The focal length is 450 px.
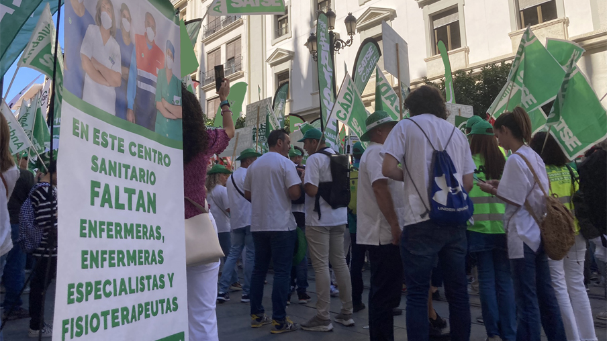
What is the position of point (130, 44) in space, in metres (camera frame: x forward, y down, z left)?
(1.60, -0.45, 0.62)

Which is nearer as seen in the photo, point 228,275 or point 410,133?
point 410,133

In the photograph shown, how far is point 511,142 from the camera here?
3.36m

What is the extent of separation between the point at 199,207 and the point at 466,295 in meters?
1.69

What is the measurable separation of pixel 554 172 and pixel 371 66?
3201 mm

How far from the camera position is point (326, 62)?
6.14 m

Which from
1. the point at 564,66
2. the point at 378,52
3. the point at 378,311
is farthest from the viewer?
the point at 378,52

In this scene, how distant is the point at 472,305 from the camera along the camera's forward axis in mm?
5133

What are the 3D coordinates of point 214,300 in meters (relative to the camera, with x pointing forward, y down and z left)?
(2.35, 0.68, 0.46)

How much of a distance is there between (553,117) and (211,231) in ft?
10.8

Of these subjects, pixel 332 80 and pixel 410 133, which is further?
pixel 332 80

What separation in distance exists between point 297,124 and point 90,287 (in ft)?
34.9

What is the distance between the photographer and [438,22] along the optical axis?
1745 centimetres

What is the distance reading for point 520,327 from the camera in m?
3.07

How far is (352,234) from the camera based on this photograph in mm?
5664

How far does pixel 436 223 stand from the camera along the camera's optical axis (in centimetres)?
267

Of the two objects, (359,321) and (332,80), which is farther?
(332,80)

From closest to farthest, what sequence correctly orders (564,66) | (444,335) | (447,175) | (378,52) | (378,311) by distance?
(447,175) → (378,311) → (444,335) → (564,66) → (378,52)

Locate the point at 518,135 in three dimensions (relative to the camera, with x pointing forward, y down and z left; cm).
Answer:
(335, -26, -160)

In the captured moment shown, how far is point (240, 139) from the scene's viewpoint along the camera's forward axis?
925cm

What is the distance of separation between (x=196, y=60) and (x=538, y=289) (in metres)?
2.77

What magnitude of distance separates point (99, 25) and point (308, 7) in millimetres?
22543

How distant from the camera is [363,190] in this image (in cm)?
370
